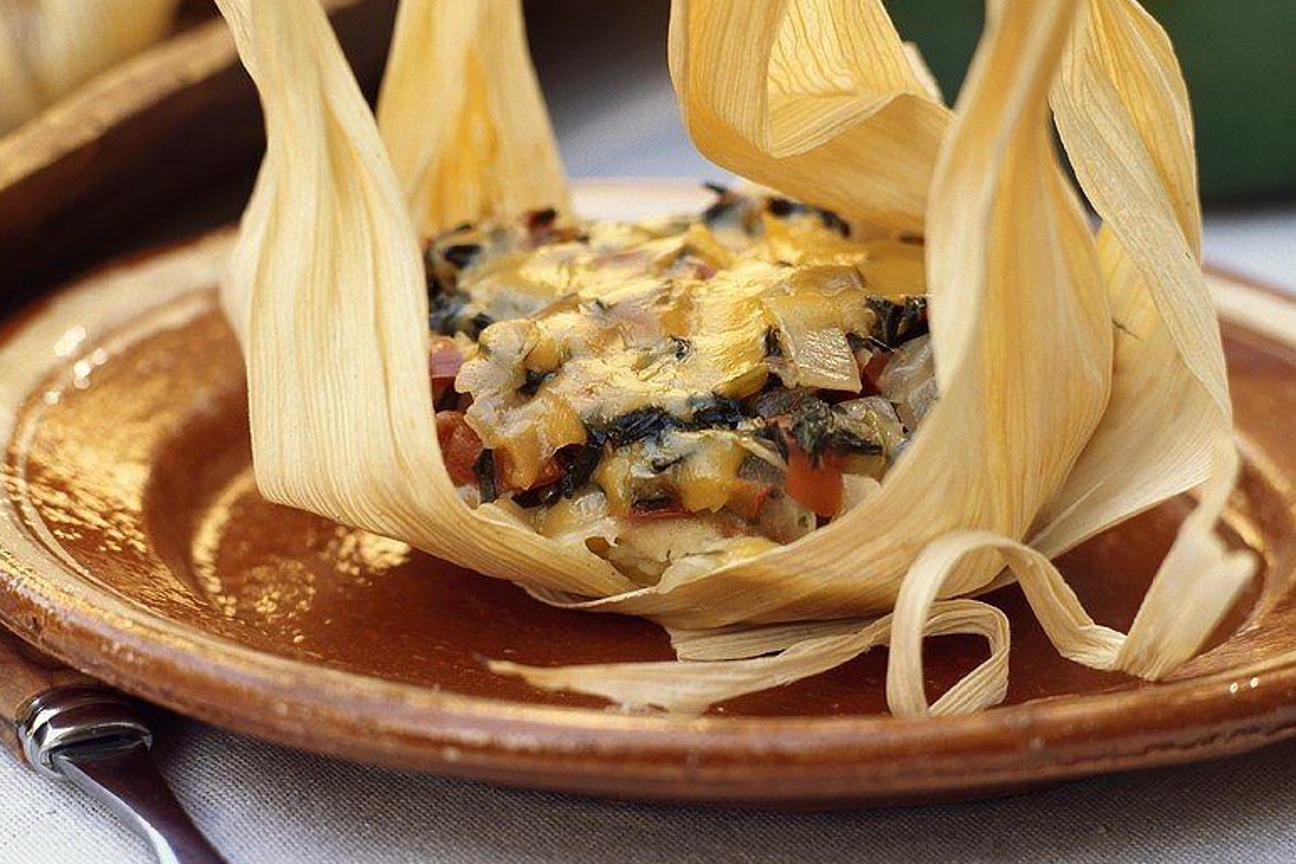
Operator: Please tell me the depth of the melted cheese on filling as seen from the camera.
Options: 594 mm | 233 mm | 372 mm
Robot: 594 mm
